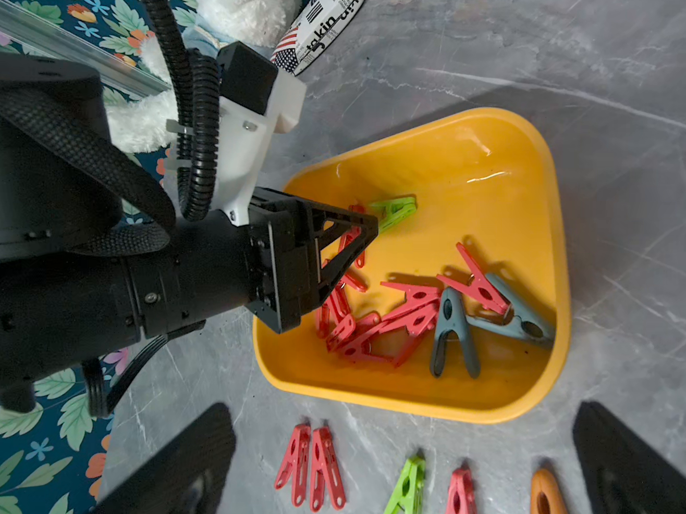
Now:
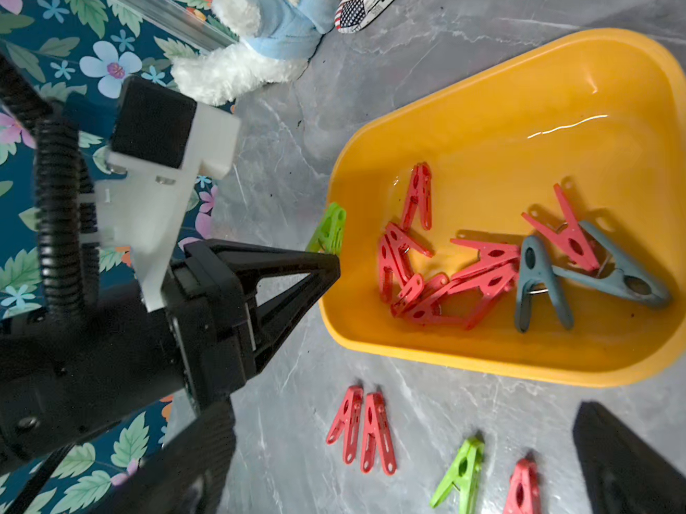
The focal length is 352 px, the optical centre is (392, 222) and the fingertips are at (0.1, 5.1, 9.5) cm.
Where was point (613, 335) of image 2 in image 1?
[512, 369]
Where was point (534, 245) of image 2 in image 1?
[450, 296]
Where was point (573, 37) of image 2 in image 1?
[469, 112]
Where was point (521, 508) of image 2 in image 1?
out of view
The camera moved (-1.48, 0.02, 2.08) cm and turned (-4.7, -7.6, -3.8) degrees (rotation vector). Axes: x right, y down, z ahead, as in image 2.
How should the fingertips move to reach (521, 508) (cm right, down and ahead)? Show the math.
Match in image 1: out of view, so can't triangulate
Depth ≈ 20.3 cm
Right of the camera ≈ 7.4 cm
Down from the camera ≈ 15.4 cm
Offset = (right, down, depth) − fingertips = (7.4, 15.4, 20.3) − (0.1, 5.1, 9.5) = (7.3, 10.3, 10.8) cm
If I closed now, would that point be between the fingertips? no
